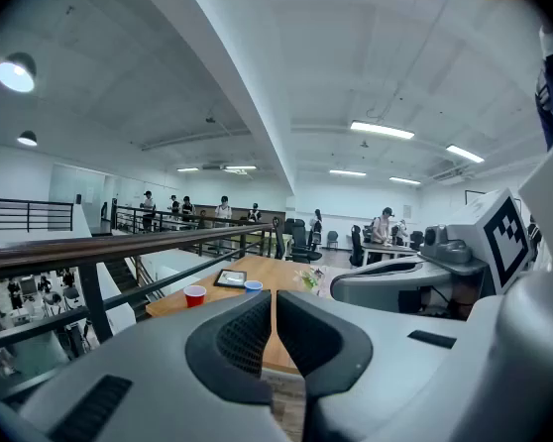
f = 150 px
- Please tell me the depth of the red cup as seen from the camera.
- 0.42 m
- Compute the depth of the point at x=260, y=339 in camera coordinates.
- 0.09 m
